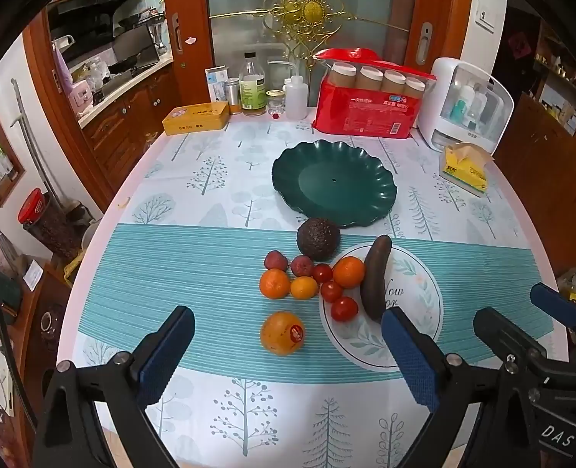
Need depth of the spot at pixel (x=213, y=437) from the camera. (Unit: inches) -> 7.7 in
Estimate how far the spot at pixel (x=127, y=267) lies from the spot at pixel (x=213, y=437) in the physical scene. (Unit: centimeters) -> 29.5 cm
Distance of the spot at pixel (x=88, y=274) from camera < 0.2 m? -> no
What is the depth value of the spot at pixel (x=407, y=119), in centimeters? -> 51.8 cm
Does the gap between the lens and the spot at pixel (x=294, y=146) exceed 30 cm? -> yes
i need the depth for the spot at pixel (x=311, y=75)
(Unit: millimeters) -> 619 mm
